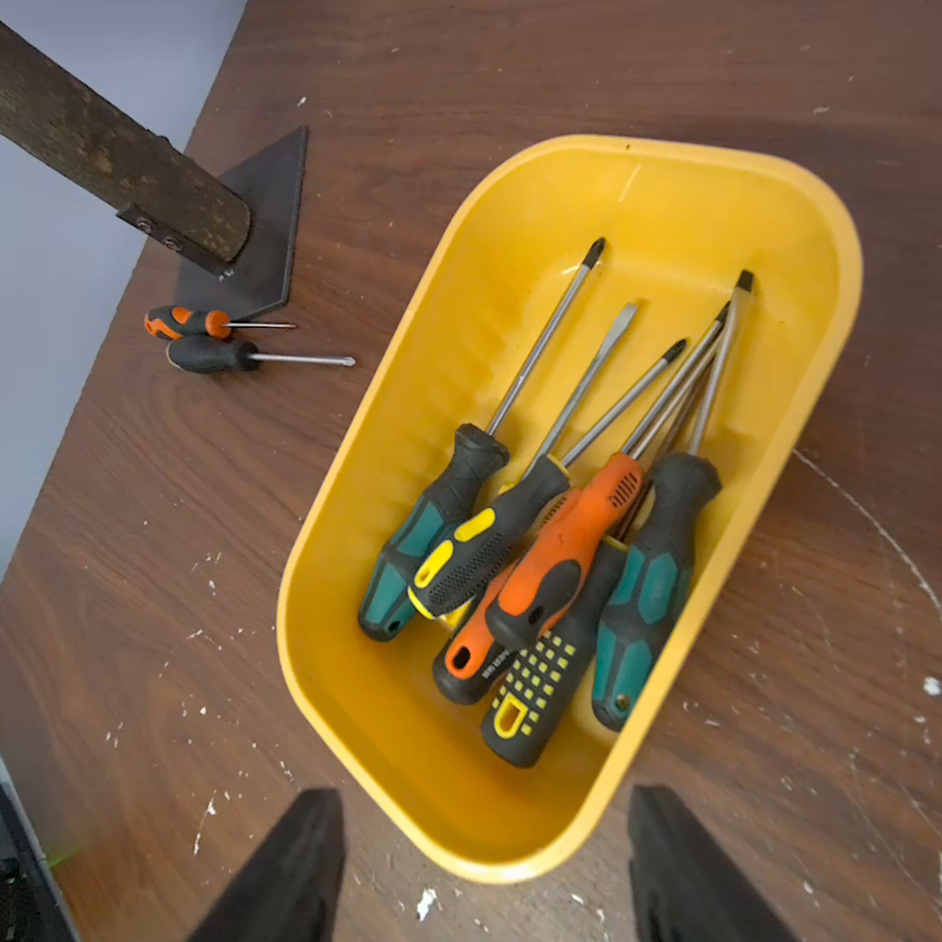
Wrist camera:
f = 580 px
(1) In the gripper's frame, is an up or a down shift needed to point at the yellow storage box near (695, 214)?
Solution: Up
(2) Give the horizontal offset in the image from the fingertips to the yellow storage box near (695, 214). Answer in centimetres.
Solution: Right: 9.1 centimetres
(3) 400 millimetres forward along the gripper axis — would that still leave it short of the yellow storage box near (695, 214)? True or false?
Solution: False
